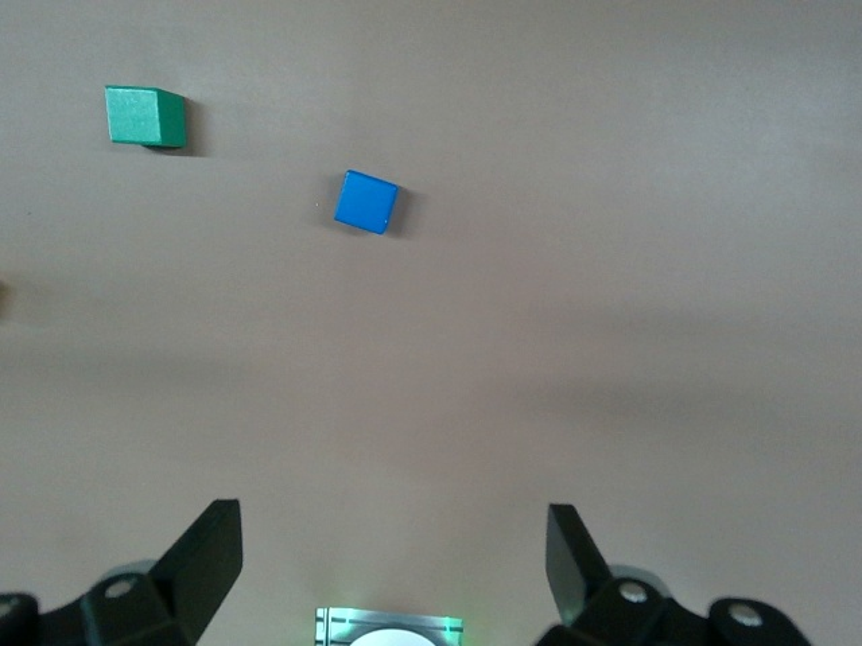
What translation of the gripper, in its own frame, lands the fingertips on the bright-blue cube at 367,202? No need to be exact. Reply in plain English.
5 cm left, 14 cm up and 35 cm forward in the gripper frame.

